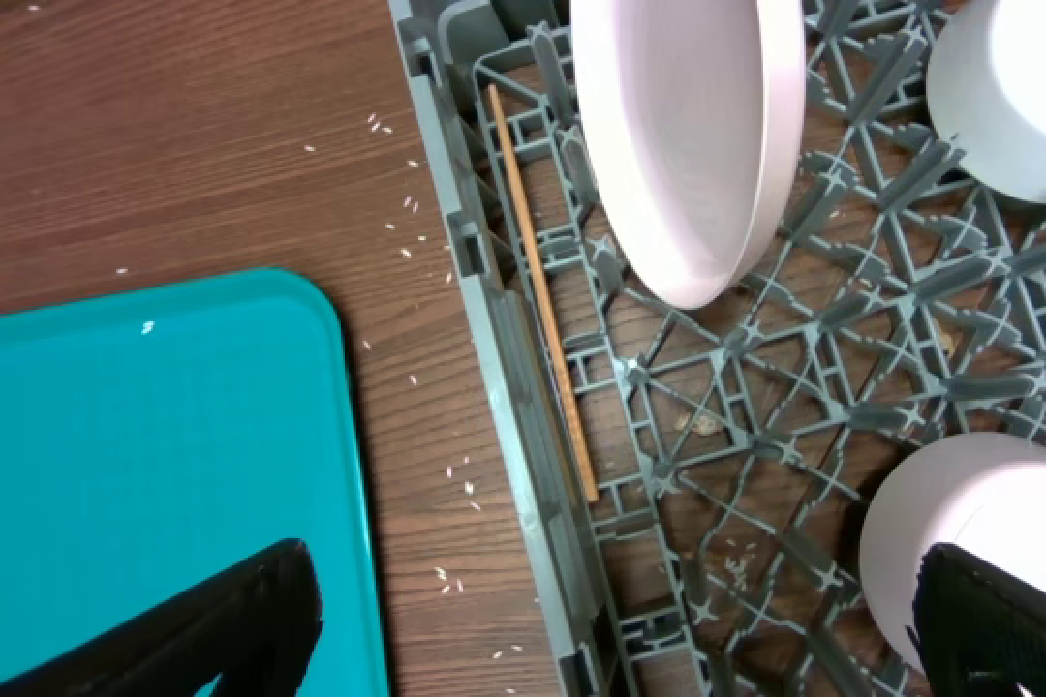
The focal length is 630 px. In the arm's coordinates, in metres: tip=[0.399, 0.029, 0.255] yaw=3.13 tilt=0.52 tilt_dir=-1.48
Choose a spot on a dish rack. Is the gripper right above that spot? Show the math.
Dish rack: pixel (944, 310)
Spot straight below the gripper: (642, 454)
Gap right in the image ≈ 0.160 m
Gap up in the image ≈ 0.077 m
Image right, in the arm's axes = (cos(yaw), sin(yaw)) = (cos(3.13), sin(3.13)) = (-1.000, 0.012)
Image up, in the arm's axes = (-sin(yaw), cos(yaw)) = (-0.012, -1.000)
Move = gap right * image right + gap up * image up = 0.160 * (-1.000, 0.012) + 0.077 * (-0.012, -1.000) = (-0.161, -0.075) m
New position = tip + move = (0.399, 0.029) + (-0.161, -0.075) = (0.238, -0.046) m
Distance to move = sqrt((-0.161)^2 + (-0.075)^2) = 0.178 m
Lined up (within 0.02 m)? 0.178 >= 0.02, so no
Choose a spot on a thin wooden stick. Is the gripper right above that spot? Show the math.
Thin wooden stick: pixel (492, 93)
Spot straight below the gripper: (642, 454)
Gap right in the image ≈ -0.086 m
Gap up in the image ≈ 0.204 m
Image right, in the arm's axes = (cos(yaw), sin(yaw)) = (cos(3.13), sin(3.13)) = (-1.000, 0.012)
Image up, in the arm's axes = (-sin(yaw), cos(yaw)) = (-0.012, -1.000)
Move = gap right * image right + gap up * image up = -0.086 * (-1.000, 0.012) + 0.204 * (-0.012, -1.000) = (0.084, -0.205) m
New position = tip + move = (0.399, 0.029) + (0.084, -0.205) = (0.483, -0.176) m
Distance to move = sqrt(0.084^2 + (-0.205)^2) = 0.222 m
Lined up (within 0.02 m)? 0.222 >= 0.02, so no
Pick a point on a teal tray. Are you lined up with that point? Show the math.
Teal tray: pixel (179, 442)
Spot straight below the gripper: (642, 454)
Gap right in the image ≈ -0.277 m
Gap up in the image ≈ 0.002 m
Image right, in the arm's axes = (cos(yaw), sin(yaw)) = (cos(3.13), sin(3.13)) = (-1.000, 0.012)
Image up, in the arm's axes = (-sin(yaw), cos(yaw)) = (-0.012, -1.000)
Move = gap right * image right + gap up * image up = -0.277 * (-1.000, 0.012) + 0.002 * (-0.012, -1.000) = (0.277, -0.005) m
New position = tip + move = (0.399, 0.029) + (0.277, -0.005) = (0.676, 0.024) m
Distance to move = sqrt(0.277^2 + (-0.005)^2) = 0.277 m
Lined up (within 0.02 m)? 0.277 >= 0.02, so no
